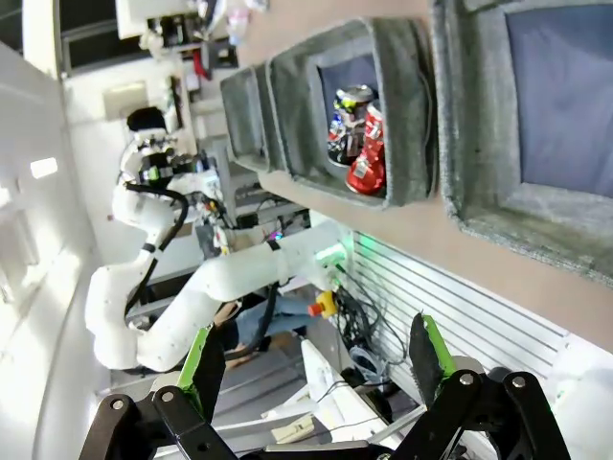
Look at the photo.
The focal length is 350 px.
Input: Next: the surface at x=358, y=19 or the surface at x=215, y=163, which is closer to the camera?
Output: The surface at x=358, y=19 is nearer the lens.
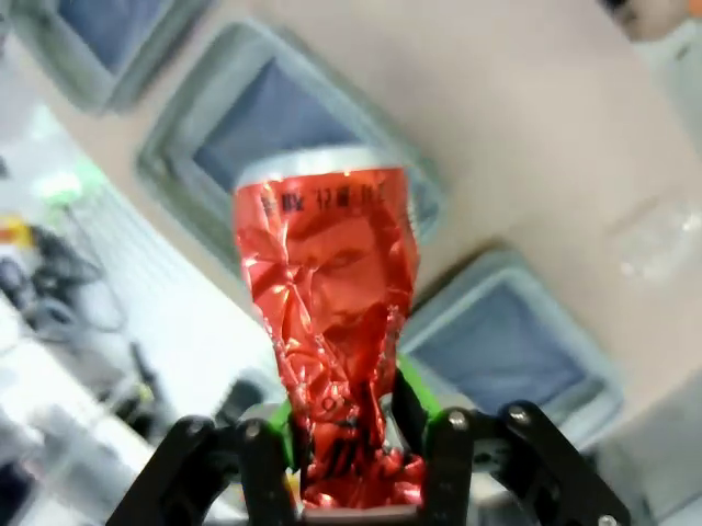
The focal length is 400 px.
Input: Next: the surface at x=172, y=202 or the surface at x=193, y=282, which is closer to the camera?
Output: The surface at x=172, y=202 is nearer the lens.
